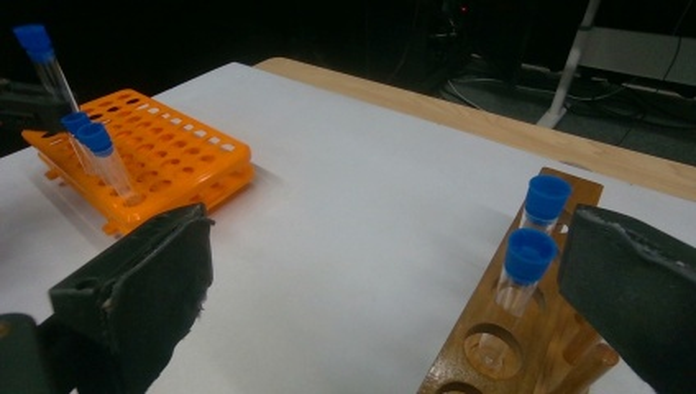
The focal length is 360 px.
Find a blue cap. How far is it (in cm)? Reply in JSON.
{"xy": [532, 250], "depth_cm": 13.3}
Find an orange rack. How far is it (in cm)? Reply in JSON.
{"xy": [187, 161], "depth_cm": 31.9}
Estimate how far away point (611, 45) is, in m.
1.339
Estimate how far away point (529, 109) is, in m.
1.665
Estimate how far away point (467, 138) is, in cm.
40.7
